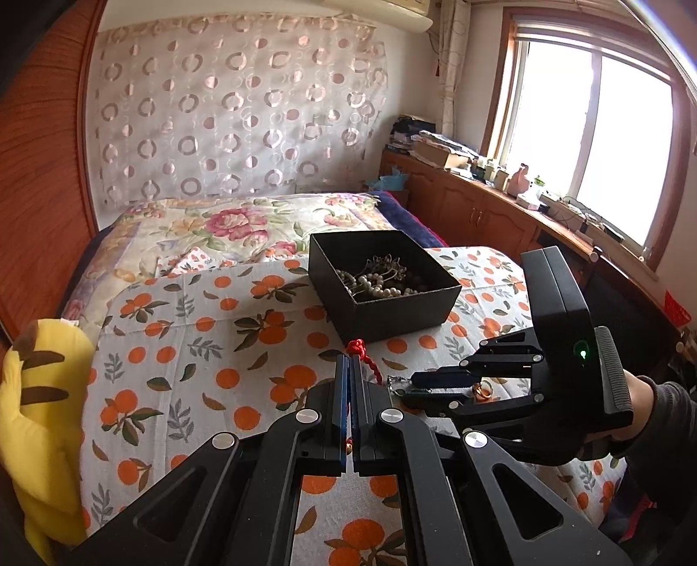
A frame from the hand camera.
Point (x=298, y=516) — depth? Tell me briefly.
Point (x=298, y=516) has a depth from the camera of 12.9 centimetres.
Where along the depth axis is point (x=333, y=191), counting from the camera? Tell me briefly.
The depth of point (x=333, y=191) is 216.1 centimetres.
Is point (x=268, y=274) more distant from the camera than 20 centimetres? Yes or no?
Yes.
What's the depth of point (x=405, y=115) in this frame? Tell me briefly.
The z-distance from the camera to point (x=405, y=115) is 188.8 centimetres.
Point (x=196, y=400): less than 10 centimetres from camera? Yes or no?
No.
